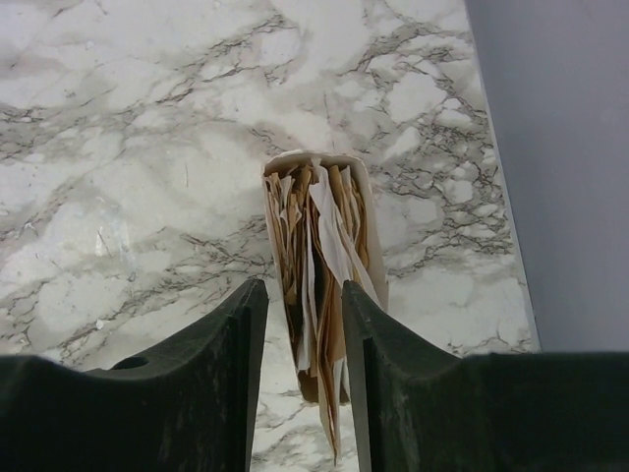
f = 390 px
Find the distance between the point at (86, 326) and the camera. Give it in centimetres.
30.2

What's the depth of the point at (336, 185) in this frame in centimetres?
20.9

What depth would a depth sensor at the camera report for the point at (94, 158) in centimetres?
29.7

camera to the point at (256, 187) distance pls
Give it in centimetres.
32.4

